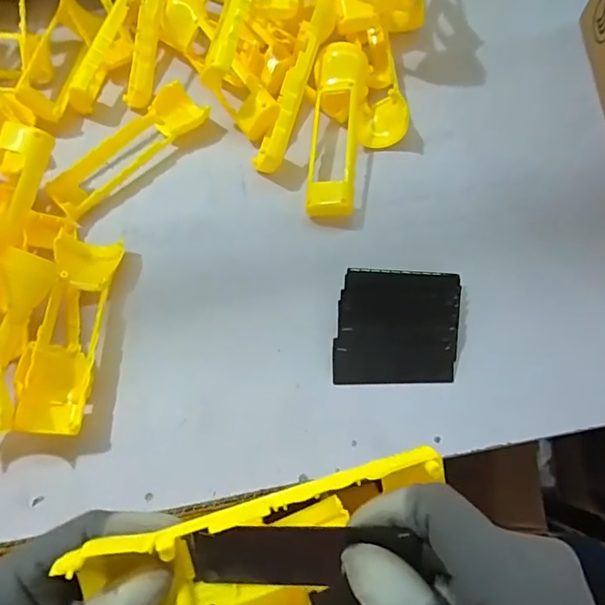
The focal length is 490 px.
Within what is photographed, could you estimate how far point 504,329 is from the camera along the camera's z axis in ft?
1.306

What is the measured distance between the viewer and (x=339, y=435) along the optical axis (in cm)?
37.0

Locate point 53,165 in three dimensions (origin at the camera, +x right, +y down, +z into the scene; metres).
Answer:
(-0.240, -0.132, 0.474)

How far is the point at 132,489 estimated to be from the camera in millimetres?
355

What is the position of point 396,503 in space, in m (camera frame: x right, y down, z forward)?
(0.036, 0.078, 0.191)

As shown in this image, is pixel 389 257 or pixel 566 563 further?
pixel 389 257

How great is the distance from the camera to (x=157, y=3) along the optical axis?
46.8cm

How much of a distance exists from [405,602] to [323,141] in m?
0.396

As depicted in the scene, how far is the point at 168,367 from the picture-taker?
391 mm

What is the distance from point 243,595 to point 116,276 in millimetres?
288

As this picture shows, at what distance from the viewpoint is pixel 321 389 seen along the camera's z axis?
380mm

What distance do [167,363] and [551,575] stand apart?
294mm

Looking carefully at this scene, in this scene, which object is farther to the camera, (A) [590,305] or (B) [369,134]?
(B) [369,134]

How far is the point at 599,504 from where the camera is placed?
0.529m

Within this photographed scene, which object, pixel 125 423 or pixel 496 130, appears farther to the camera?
pixel 496 130

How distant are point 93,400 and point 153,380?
4.7 cm

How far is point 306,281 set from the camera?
0.411 metres

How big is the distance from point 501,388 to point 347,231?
180 mm

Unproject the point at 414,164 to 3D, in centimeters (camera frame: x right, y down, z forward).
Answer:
(10.6, -13.0, 46.4)

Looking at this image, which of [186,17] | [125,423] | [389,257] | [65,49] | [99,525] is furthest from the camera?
[65,49]

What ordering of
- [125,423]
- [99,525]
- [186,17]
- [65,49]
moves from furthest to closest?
[65,49] → [186,17] → [125,423] → [99,525]

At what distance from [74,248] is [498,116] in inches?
16.36

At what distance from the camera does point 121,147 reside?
0.467 metres
